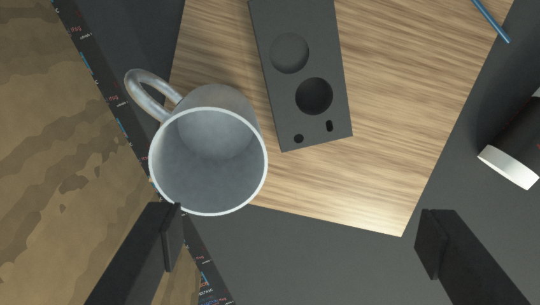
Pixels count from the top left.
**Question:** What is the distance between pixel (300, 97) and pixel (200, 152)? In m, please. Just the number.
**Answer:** 0.109

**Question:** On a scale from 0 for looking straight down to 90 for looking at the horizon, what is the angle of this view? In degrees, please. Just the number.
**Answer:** 21

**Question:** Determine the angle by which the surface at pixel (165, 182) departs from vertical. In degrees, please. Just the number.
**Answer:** 0

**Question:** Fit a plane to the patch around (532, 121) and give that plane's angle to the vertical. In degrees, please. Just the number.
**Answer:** 22

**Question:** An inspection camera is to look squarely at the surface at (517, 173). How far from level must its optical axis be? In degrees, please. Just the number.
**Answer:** 68

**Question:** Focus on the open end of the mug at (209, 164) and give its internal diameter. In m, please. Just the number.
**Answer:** 0.077

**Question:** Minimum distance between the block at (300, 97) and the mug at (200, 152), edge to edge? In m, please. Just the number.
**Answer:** 0.015

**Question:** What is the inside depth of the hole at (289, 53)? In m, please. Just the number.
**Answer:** 0.004

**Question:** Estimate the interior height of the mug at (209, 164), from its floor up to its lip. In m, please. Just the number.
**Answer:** 0.099

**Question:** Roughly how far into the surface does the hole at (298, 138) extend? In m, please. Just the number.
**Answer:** 0.006

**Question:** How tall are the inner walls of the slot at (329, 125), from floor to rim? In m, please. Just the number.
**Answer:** 0.010

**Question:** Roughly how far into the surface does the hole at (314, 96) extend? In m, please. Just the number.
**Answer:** 0.019

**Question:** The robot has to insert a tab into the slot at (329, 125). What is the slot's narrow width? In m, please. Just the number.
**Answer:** 0.006

